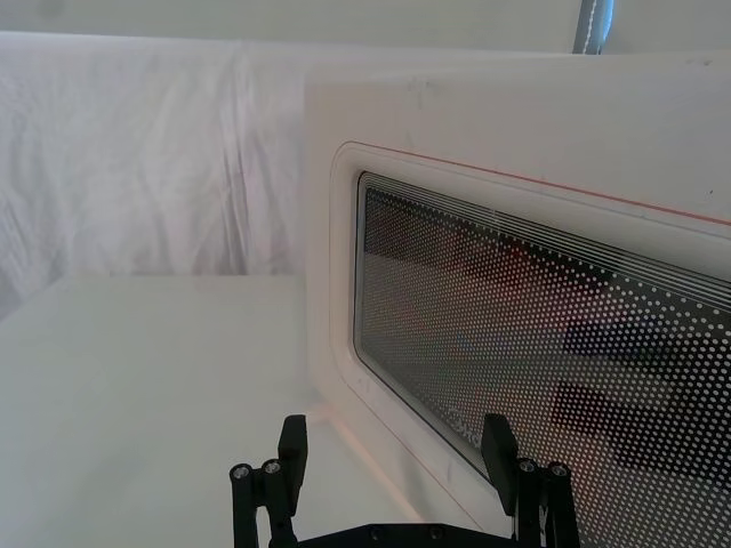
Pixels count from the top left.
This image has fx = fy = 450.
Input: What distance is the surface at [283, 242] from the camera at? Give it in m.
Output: about 0.696 metres
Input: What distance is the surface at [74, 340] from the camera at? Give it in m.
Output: about 0.467 metres
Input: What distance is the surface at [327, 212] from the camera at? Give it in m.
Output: about 0.300 metres
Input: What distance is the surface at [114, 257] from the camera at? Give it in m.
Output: about 0.677 metres
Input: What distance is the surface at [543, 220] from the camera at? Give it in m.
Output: about 0.166 metres
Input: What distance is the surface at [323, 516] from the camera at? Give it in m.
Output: about 0.285 metres
